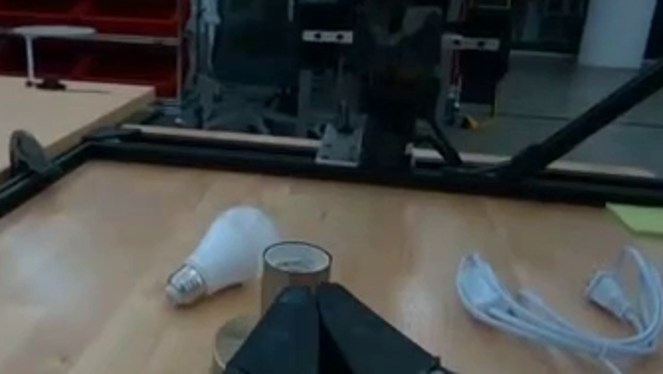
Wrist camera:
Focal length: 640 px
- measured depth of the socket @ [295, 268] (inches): 14.3
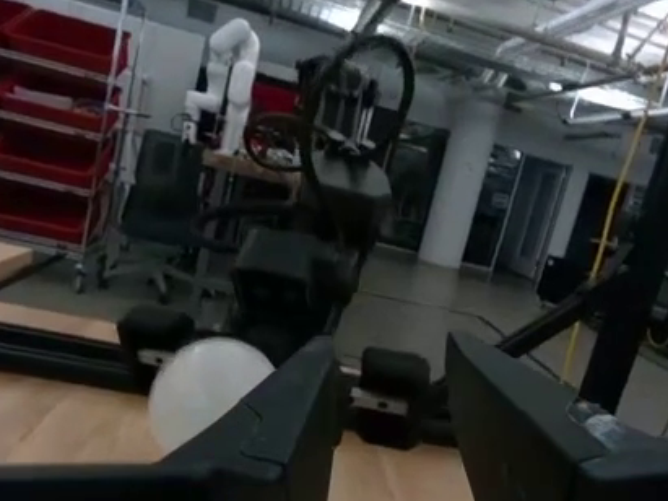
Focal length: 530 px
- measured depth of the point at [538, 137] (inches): 221.6
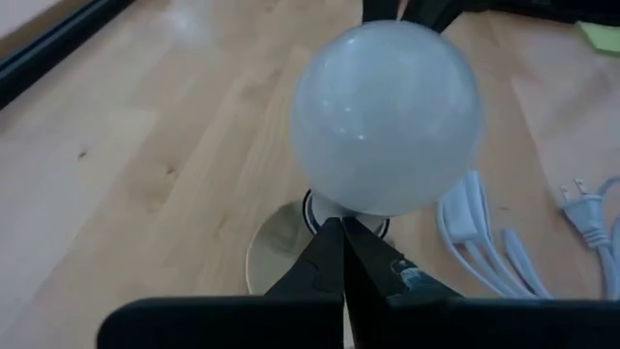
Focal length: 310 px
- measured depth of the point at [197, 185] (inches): 9.4
